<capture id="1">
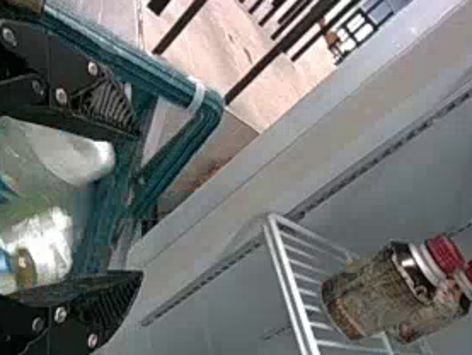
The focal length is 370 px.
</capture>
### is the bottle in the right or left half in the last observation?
Right.

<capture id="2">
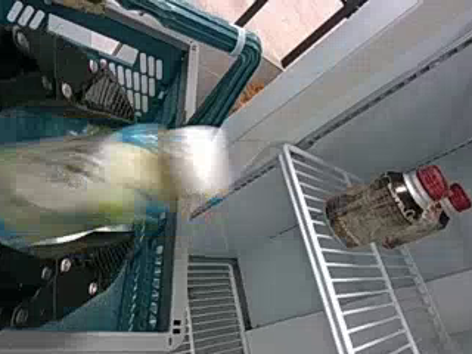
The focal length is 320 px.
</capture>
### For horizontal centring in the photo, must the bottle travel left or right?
Left.

